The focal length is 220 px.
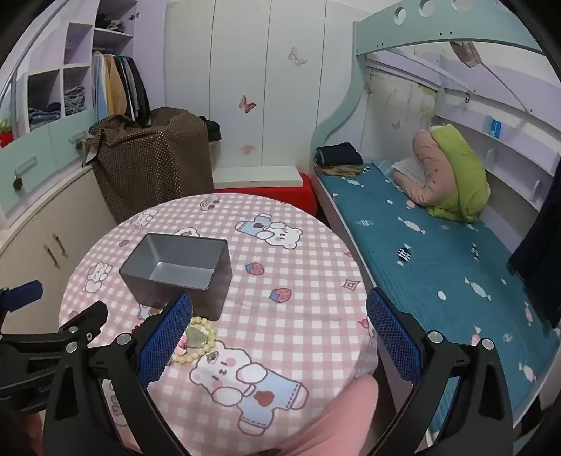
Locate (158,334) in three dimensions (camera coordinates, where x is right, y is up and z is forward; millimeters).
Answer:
(-47, -40, 70)

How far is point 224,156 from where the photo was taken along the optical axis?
1.60 meters

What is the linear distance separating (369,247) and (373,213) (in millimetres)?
302

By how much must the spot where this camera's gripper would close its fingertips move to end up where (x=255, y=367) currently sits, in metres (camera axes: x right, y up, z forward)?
(-0.026, -0.122, 0.092)

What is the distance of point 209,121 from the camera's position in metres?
1.27

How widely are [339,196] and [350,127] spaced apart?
0.72 metres

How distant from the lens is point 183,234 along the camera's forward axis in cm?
42.8

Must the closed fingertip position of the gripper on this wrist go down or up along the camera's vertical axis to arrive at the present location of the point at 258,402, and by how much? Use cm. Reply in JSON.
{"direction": "down", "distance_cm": 14.9}

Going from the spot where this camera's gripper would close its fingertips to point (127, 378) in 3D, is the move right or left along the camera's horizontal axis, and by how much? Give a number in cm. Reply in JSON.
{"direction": "left", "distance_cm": 4.7}

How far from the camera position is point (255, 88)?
1308 mm

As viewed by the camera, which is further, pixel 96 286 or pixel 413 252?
pixel 413 252

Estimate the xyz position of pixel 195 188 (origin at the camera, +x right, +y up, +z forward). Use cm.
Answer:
(-42.9, 23.8, 108.3)

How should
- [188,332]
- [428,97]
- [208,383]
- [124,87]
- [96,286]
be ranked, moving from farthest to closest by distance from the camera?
1. [428,97]
2. [124,87]
3. [96,286]
4. [188,332]
5. [208,383]

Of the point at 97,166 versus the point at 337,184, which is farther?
the point at 337,184

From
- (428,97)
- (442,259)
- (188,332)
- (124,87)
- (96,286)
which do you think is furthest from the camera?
(428,97)

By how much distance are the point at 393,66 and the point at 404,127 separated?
0.55 meters

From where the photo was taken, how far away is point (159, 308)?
0.28 m

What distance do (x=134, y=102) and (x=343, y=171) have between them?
5.002 ft

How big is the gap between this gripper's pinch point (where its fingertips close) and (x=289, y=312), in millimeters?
176

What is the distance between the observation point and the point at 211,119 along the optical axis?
4.650 feet

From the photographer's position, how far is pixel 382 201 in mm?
1182

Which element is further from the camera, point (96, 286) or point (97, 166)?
point (97, 166)

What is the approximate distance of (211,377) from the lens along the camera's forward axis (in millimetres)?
206

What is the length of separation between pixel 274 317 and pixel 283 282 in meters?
0.07

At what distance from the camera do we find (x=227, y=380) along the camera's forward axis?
205 mm

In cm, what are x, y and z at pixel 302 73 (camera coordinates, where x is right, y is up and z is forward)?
(19.0, 116.0, 125.2)

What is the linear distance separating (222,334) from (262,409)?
11.3cm
